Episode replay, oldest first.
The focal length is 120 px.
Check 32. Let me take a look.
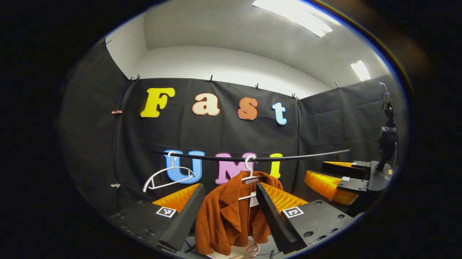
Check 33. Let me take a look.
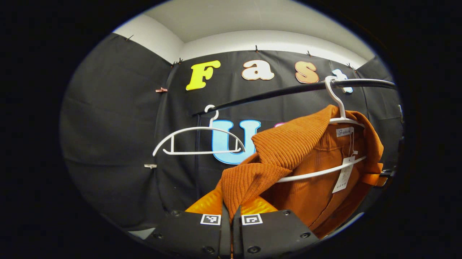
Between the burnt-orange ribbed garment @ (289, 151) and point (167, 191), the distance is 104.1 cm.
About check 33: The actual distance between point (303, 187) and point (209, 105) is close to 37.8 cm.
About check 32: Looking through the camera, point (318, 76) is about 183.4 cm away.
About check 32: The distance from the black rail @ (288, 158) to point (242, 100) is 81.9 cm.
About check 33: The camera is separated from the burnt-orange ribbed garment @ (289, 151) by 10.6 cm.
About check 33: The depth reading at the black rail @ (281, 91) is 20.7 cm.
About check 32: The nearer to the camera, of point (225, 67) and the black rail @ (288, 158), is the black rail @ (288, 158).
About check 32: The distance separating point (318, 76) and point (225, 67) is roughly 217.5 cm.
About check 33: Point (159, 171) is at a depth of 76.5 cm.
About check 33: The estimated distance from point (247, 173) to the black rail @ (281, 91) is 19.1 cm.
